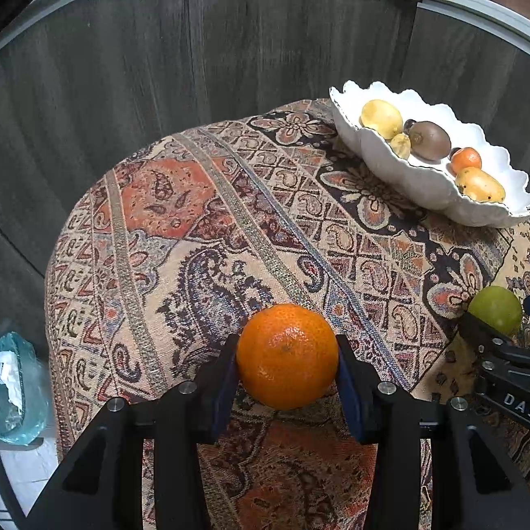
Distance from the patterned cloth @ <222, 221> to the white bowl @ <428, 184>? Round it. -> ~7 inches
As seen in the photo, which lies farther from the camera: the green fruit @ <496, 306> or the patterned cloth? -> The patterned cloth
